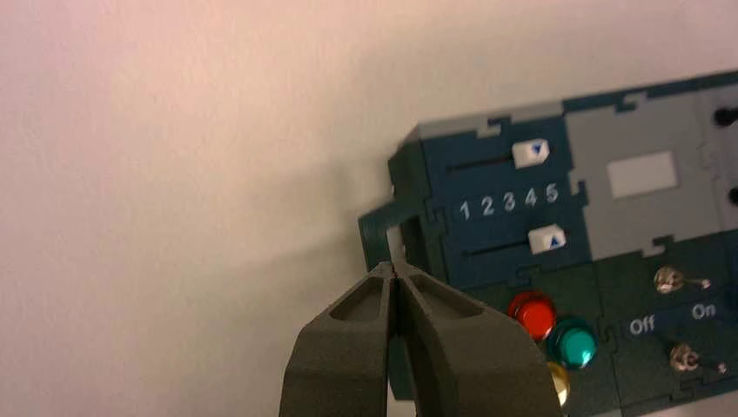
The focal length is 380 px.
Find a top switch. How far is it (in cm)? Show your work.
Pixel: (531, 151)
Edge pixels: (512, 156), (548, 149)
Size in the image = sqrt((548 - 512)^2 + (156 - 149)^2) = 37 px
Real size: about 2.5 cm
Distance = focal length * real size / size in the image = 380 * 2.5 / 37 = 25.7 cm
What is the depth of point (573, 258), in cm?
25.4
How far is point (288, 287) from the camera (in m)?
0.318
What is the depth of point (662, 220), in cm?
26.2
